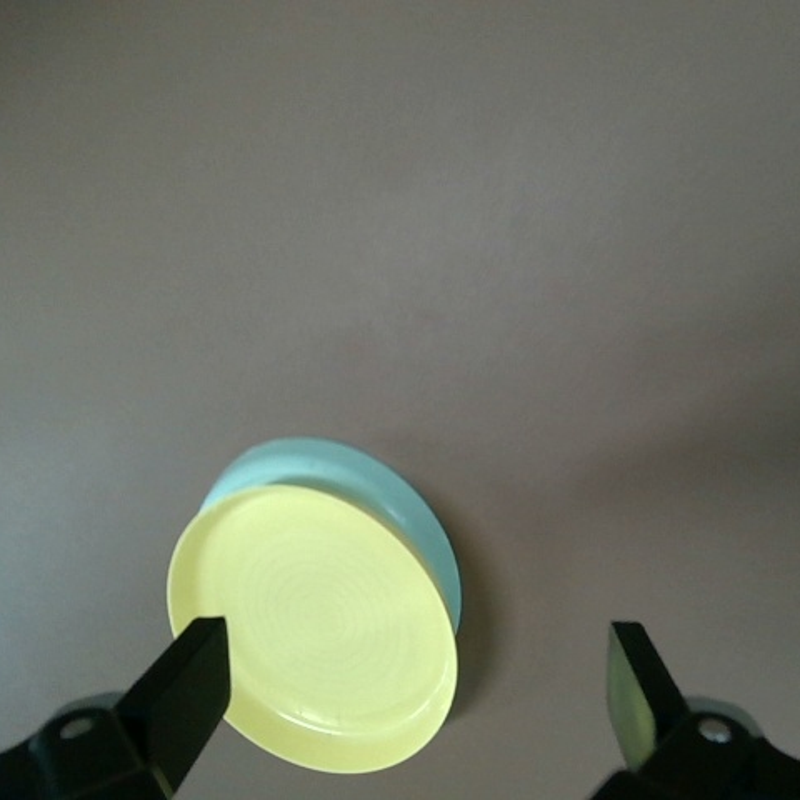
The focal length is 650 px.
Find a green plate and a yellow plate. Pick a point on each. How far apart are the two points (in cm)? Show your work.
Green plate: at (369, 474), depth ≈ 36.7 cm
Yellow plate: at (317, 640), depth ≈ 37.0 cm
Offset across the image ≈ 10.1 cm
Depth offset = 37.0 - 36.7 = 0.3 cm
Distance = √(offset across the image² + depth offset²) = √(10.1² + 0.3²) = 10.1 cm
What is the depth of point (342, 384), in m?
0.373
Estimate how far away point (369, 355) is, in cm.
36.5
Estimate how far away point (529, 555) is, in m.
0.363
